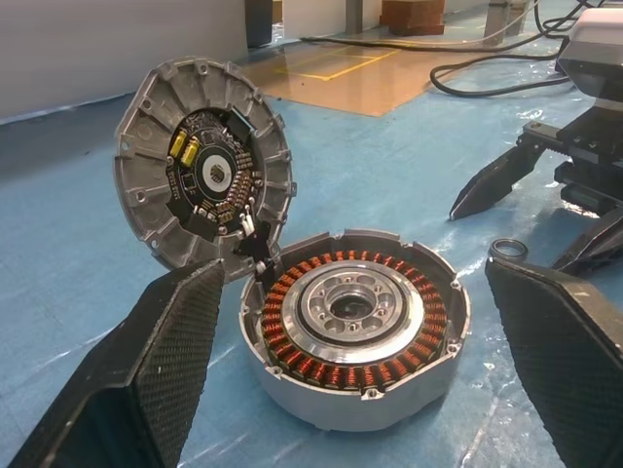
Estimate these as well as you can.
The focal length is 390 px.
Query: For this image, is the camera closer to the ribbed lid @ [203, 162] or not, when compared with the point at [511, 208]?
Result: Yes
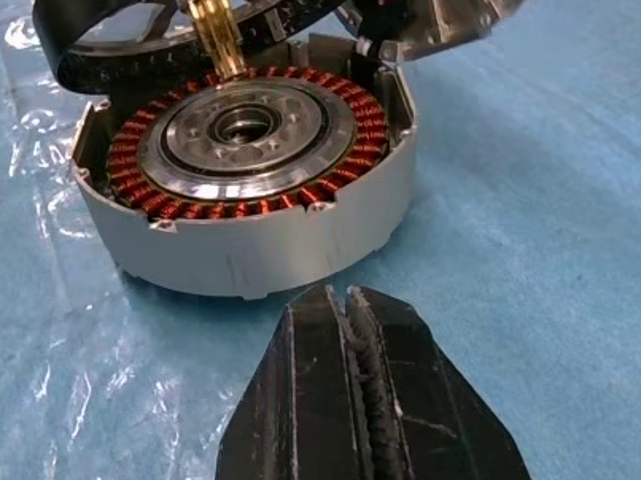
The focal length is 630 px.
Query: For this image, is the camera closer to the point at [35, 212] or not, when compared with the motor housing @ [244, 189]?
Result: No
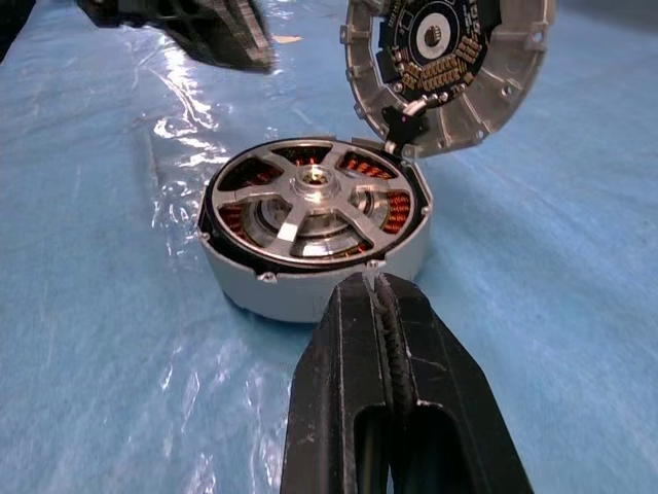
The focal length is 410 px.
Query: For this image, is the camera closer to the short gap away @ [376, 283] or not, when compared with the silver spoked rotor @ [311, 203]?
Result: Yes
